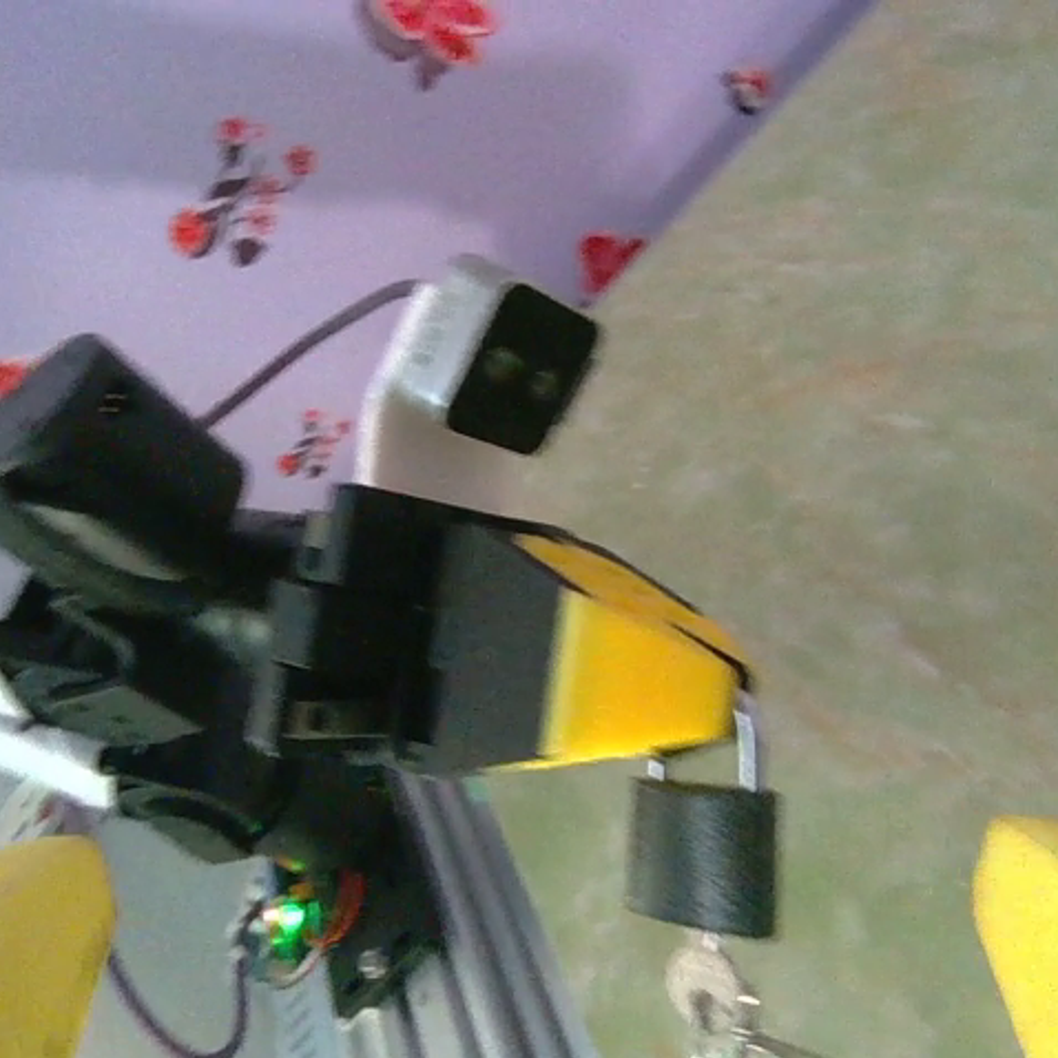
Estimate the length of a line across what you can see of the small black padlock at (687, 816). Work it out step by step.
Actual size ~ 3.0 cm
Opposite edges: (634, 816), (775, 816)
Size in the image = 775 - 634 = 141 px
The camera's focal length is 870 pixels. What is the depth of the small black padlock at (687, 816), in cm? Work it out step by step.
Distance = focal length * actual size / size in the image = 870 * 3.0 / 141 = 18.5 cm
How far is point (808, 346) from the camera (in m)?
0.462
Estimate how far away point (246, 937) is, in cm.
49.9
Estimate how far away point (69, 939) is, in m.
0.087
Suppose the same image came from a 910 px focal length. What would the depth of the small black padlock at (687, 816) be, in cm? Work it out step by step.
Distance = focal length * actual size / size in the image = 910 * 3.0 / 141 = 19.4 cm
